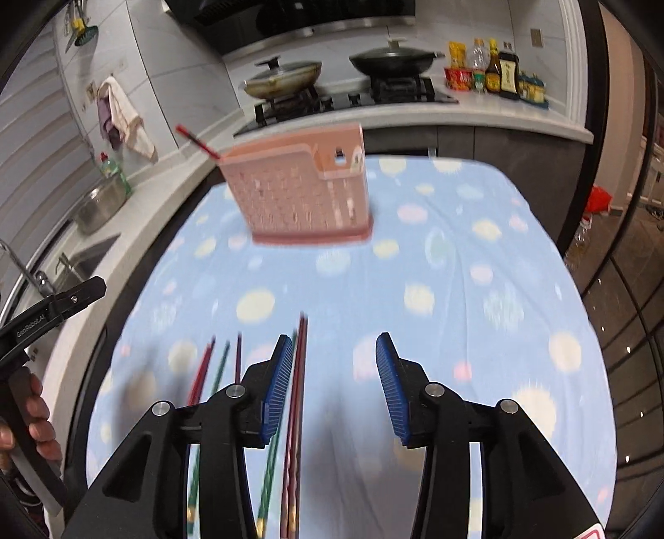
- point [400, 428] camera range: 0.069 meters
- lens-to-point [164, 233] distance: 0.492 meters
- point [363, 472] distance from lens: 0.166 meters
